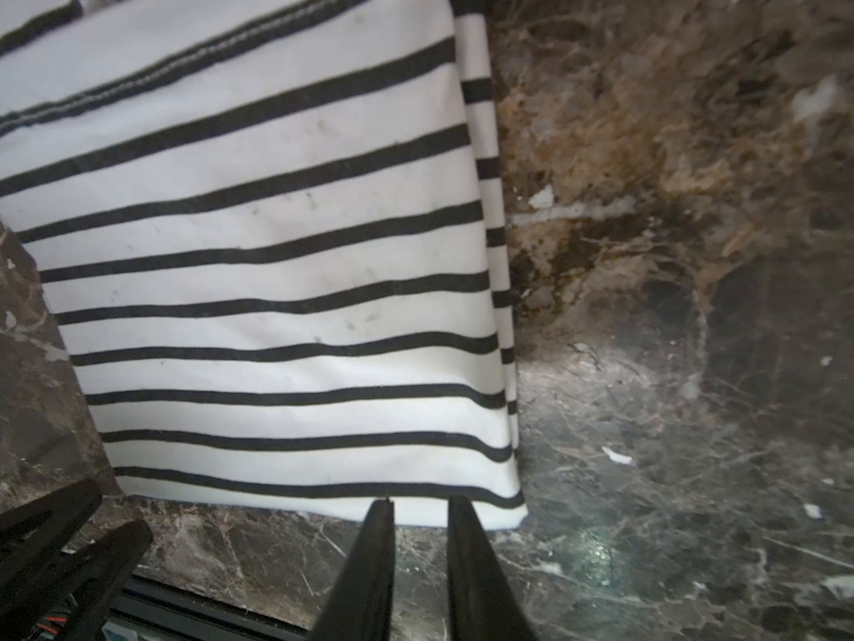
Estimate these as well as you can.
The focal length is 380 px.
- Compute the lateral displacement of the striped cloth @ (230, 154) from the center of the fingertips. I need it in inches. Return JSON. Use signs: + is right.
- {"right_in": -2.4}
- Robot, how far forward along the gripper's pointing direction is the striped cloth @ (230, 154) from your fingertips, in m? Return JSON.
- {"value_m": 0.064}
